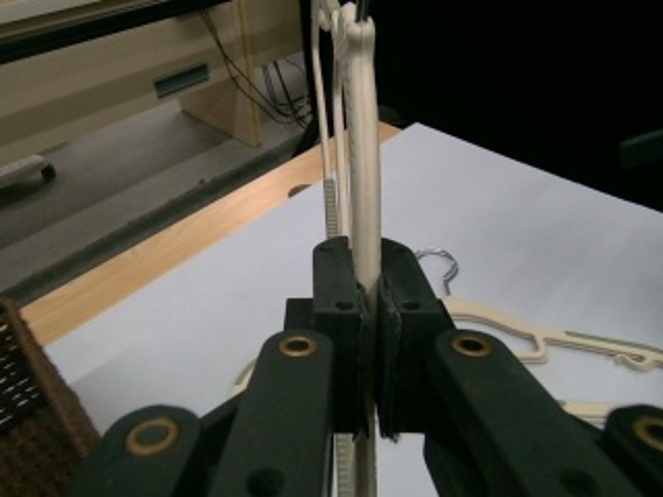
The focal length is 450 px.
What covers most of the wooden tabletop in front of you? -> A large white sheet
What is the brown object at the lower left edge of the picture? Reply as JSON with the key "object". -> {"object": "woven basket"}
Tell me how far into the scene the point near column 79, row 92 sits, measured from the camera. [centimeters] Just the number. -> 129.9
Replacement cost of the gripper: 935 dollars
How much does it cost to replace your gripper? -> Replacing the gripper costs 935 dollars.
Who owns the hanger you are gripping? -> Can't tell from the photo
